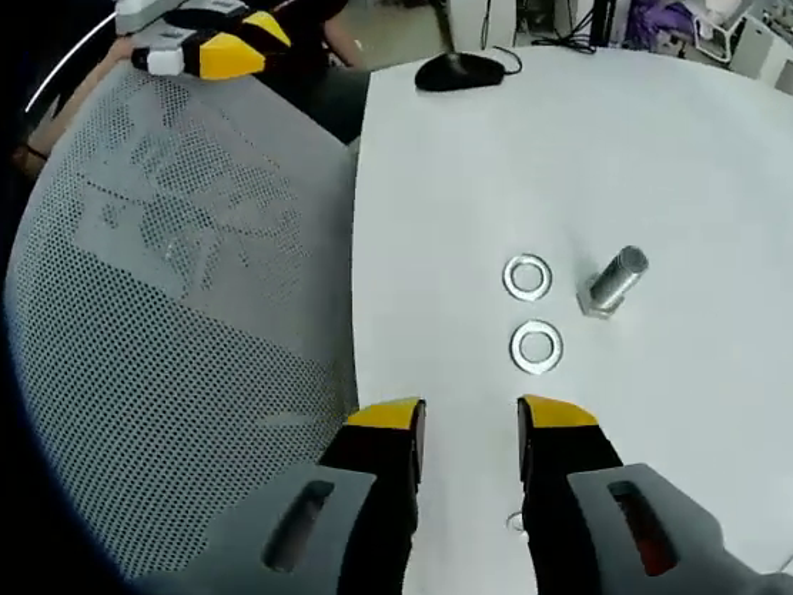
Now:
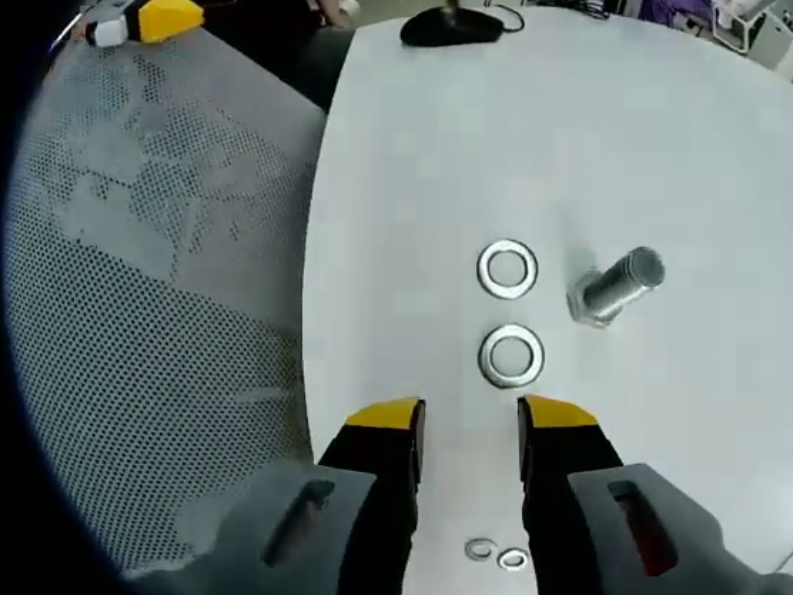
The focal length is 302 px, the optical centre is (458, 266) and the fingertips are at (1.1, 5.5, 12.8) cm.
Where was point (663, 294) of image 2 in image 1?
[660, 285]
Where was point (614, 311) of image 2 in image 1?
[615, 302]
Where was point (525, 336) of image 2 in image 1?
[546, 329]
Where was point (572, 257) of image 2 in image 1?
[580, 266]
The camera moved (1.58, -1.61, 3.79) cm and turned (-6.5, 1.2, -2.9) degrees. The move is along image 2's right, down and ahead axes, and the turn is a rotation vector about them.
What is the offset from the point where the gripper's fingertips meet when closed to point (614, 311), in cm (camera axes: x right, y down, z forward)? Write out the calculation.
Same point in image 1: (615, 302)
Lens distortion: large, but it has little effect on this depth
Without the rotation = (615, 302) rotated by (6.5, -1.2, 2.9) degrees = (605, 275)
Parallax in y = 275 - 311 = -36 px
Pixels from centre = 275 - 266 = 9 px
Depth = (focal length * move down - pixels from centre * move ahead) / parallax = (302 * (-1.61) - 9 * 3.79) / (-36) = (-486.22 - 34.11) / (-36) = -520.33 / (-36) = 14.5 cm
Right of the camera ≈ 8.4 cm
Down from the camera ≈ 2.4 cm
From the fingertips = (right, down, depth) - fingertips = (8.4, 2.4, 14.5) - (1.1, 5.5, 12.8) = (7.3, -3.1, 1.7) cm
If I closed now, would that point be between the fingertips? no
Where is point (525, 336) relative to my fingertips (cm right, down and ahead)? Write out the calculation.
Same point in image 1: (546, 329)
Lens distortion: small
Without the rotation = (546, 329) rotated by (6.5, -1.2, 2.9) degrees = (535, 298)
Parallax in y = 298 - 336 = -38 px
Pixels from centre = 298 - 266 = 32 px
Depth = (focal length * move down - pixels from centre * move ahead) / parallax = (302 * (-1.61) - 32 * 3.79) / (-38) = (-486.22 - 121.28) / (-38) = -607.5 / (-38) = 16.0 cm
Right of the camera ≈ 3.7 cm
Down from the camera ≈ 3.8 cm
From the fingertips = (right, down, depth) - fingertips = (3.7, 3.8, 16.0) - (1.1, 5.5, 12.8) = (2.6, -1.7, 3.2) cm
If I closed now, would that point be between the fingertips? no
